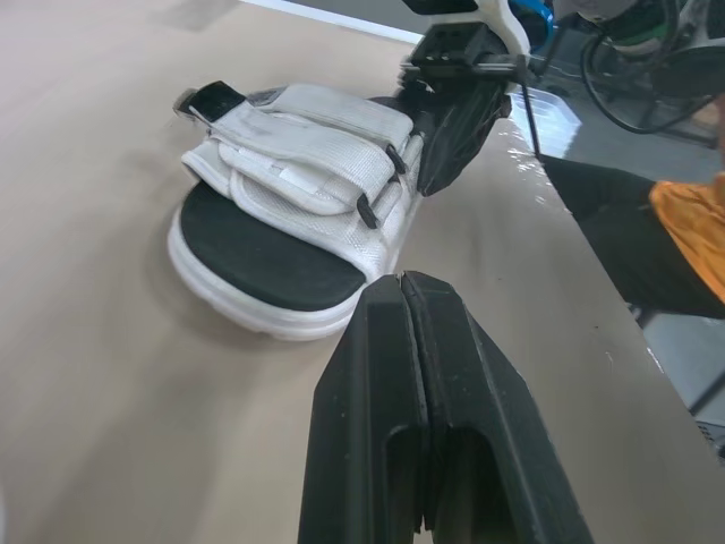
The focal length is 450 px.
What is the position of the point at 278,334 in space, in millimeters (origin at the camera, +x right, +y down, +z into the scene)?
(-33, 24, 168)

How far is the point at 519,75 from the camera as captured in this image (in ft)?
0.778

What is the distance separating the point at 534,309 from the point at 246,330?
145mm

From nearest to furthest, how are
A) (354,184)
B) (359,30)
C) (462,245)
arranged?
(354,184) → (462,245) → (359,30)

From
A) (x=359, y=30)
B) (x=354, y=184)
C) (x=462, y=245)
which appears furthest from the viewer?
(x=359, y=30)

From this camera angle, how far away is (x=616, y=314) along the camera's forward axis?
0.248 metres

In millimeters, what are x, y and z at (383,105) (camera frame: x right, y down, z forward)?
(9, -82, 226)

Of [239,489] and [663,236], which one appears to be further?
[663,236]

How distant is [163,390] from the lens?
0.147 meters

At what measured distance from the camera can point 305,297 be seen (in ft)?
0.541

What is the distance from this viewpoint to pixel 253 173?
18.8 centimetres

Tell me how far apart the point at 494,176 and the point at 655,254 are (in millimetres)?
694

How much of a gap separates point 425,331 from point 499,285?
183mm

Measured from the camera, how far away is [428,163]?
224 millimetres

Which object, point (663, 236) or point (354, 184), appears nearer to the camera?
point (354, 184)

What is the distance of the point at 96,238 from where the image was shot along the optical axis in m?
0.194

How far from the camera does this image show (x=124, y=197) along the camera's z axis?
8.74 inches

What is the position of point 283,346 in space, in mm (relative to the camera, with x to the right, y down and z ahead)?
(-31, 29, 172)

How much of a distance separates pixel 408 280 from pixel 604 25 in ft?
1.102

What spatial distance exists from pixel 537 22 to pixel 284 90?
0.159 meters

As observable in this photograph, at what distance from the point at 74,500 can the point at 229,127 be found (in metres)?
0.159

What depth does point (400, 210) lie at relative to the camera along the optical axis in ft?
0.683

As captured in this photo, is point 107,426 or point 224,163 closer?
point 107,426
